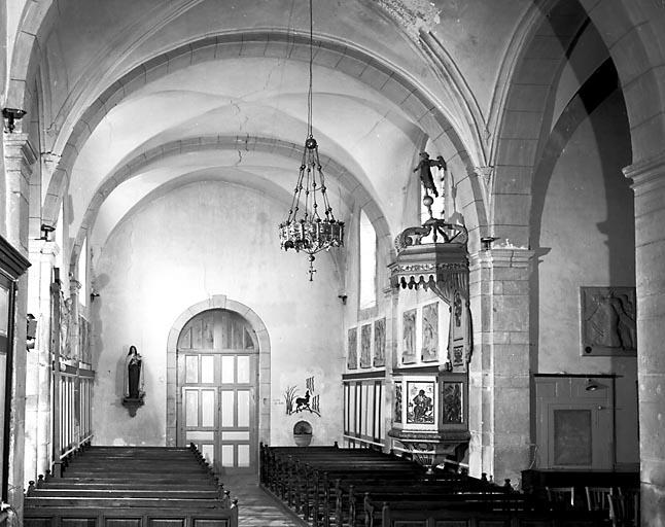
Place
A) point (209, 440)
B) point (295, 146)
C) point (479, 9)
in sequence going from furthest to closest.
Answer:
point (209, 440)
point (295, 146)
point (479, 9)

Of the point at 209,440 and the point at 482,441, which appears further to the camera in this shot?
the point at 209,440

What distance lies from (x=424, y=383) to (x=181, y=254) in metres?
9.73

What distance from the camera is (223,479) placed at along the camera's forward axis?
2097 cm

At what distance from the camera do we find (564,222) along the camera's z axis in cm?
1344

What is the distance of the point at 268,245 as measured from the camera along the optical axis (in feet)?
73.2

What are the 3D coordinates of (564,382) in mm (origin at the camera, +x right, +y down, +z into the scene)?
(2844, 1457, 13086)

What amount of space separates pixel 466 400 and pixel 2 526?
7359 millimetres

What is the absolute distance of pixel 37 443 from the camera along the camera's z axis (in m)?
12.8

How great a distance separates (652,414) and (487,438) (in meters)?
4.86

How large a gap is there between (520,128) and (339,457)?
5.93 metres

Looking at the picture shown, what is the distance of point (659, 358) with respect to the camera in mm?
8078

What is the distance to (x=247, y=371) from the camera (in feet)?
73.2

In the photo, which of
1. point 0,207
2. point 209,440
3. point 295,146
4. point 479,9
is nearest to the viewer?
point 0,207

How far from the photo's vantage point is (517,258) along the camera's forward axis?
1291cm

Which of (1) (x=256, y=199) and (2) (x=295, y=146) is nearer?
(2) (x=295, y=146)

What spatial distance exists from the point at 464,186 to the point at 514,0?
8.55 ft

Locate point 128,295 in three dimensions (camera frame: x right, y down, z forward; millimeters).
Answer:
(-4173, 662, 21812)

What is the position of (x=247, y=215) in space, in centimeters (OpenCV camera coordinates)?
(-177, -100, 2231)

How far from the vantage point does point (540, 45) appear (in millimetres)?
11930

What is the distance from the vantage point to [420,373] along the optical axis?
1358 cm

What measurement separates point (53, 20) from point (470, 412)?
7.34 meters

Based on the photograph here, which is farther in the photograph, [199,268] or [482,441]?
[199,268]
